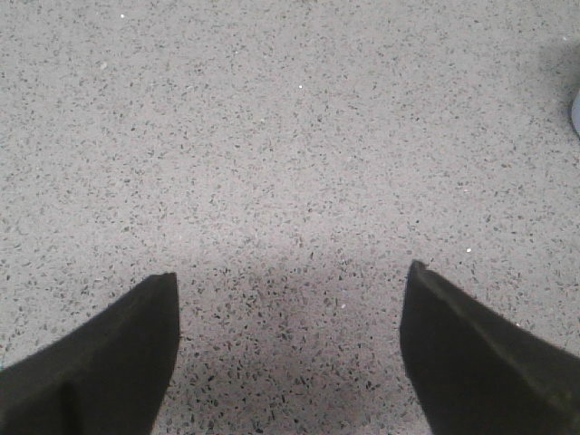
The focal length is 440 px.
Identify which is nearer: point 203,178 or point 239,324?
point 239,324

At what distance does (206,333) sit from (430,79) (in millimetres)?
215

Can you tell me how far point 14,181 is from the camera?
0.256m

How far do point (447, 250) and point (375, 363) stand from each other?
0.246 ft

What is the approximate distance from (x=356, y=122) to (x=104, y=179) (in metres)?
0.156

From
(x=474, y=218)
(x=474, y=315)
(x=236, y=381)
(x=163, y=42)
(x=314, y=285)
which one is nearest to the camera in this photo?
(x=474, y=315)

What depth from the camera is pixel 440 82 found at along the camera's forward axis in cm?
30.0

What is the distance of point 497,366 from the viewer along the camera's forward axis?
0.249 ft

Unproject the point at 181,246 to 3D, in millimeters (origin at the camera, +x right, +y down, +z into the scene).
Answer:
(-60, 27, 245)

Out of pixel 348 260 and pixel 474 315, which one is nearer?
pixel 474 315

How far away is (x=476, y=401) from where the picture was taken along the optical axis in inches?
3.21

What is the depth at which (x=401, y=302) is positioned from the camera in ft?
0.778

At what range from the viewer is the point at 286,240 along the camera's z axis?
0.249 meters

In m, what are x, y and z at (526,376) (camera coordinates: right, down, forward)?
(0.036, 0.028, 0.069)

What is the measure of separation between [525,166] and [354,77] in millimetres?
121

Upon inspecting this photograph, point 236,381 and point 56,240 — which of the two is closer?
point 236,381

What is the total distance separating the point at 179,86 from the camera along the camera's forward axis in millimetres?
289

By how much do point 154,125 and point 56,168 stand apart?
61 mm

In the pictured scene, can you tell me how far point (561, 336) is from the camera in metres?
0.234

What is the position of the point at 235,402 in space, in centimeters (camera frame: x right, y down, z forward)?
(-2.7, 9.8, 21.4)

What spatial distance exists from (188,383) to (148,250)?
7.2 centimetres

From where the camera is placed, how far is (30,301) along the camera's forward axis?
0.752ft

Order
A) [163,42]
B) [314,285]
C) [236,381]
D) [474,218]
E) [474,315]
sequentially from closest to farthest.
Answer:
[474,315] < [236,381] < [314,285] < [474,218] < [163,42]
